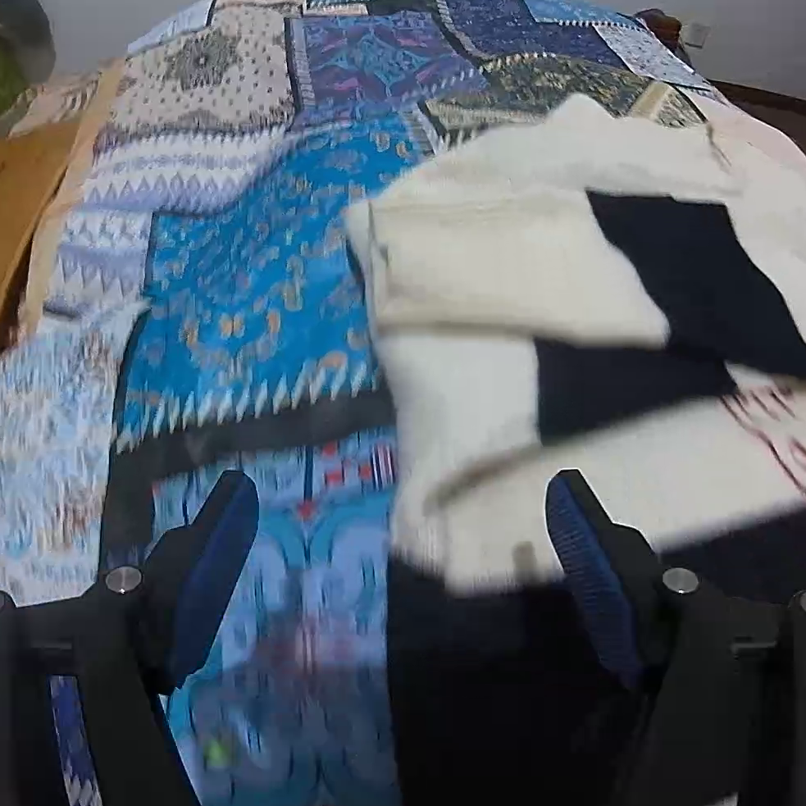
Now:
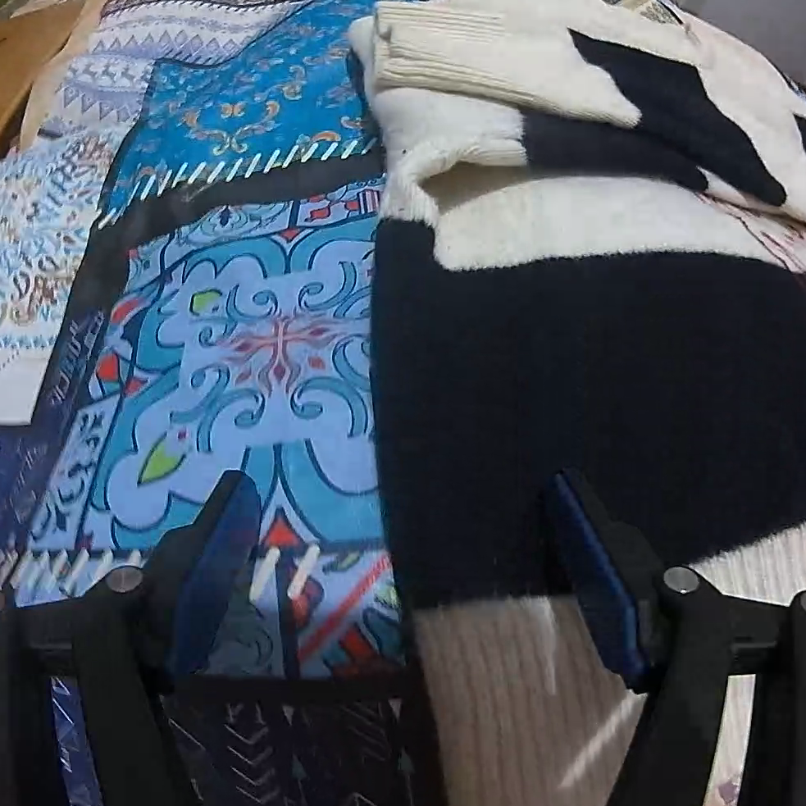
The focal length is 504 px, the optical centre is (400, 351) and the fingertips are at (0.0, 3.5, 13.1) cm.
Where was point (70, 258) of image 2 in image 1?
[95, 484]
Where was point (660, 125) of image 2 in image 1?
[688, 328]
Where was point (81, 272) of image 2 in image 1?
[108, 503]
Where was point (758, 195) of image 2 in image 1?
[789, 373]
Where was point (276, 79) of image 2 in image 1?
[274, 279]
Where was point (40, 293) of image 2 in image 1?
[72, 522]
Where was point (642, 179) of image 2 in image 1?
[662, 421]
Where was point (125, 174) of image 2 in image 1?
[134, 386]
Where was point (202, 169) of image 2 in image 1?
[209, 403]
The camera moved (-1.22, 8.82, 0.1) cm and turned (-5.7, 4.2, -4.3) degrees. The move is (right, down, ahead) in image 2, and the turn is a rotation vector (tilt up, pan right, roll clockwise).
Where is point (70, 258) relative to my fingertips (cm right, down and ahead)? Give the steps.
Same point in image 1: (95, 484)
Lens distortion: too large to triangulate
Depth by eye ≈ 23.0 cm
Right of the camera ≈ -18.1 cm
Down from the camera ≈ -5.1 cm
From the fingertips = (right, down, depth) − fingertips = (-18.1, -5.1, 23.0) − (0.0, 3.5, 13.1) = (-18.1, -8.6, 9.9) cm
Between the fingers? no
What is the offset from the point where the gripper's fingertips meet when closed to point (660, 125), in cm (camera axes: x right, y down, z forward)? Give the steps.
Same point in image 1: (688, 328)
Lens distortion: too large to triangulate
Depth by eye ≈ 20.4 cm
Right of the camera ≈ 12.7 cm
Down from the camera ≈ -11.0 cm
From the fingertips = (right, down, depth) − fingertips = (12.7, -11.0, 20.4) − (0.0, 3.5, 13.1) = (12.7, -14.5, 7.3) cm
Between the fingers? no
